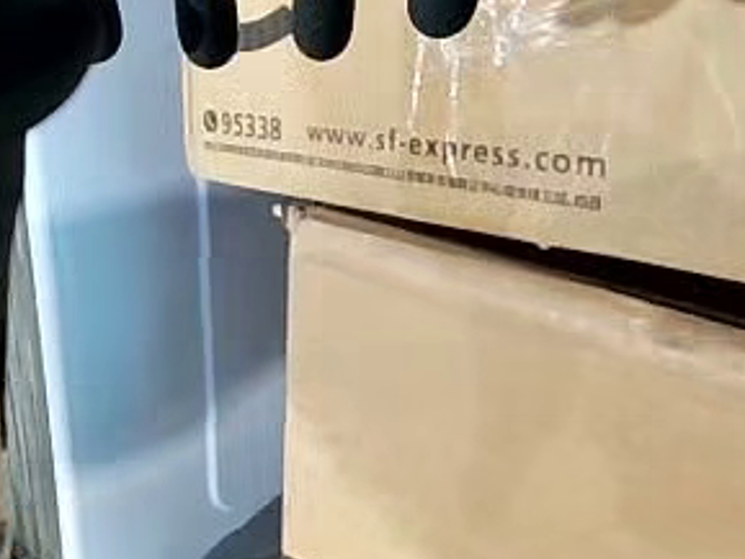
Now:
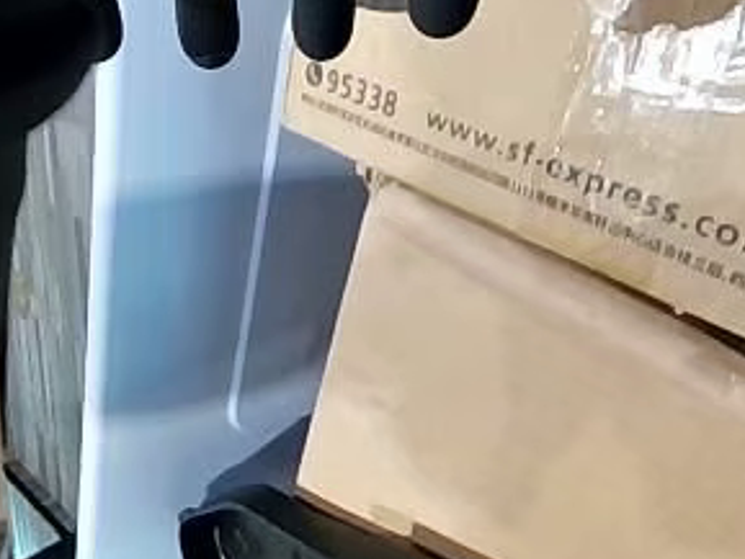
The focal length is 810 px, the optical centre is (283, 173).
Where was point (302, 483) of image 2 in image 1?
[289, 548]
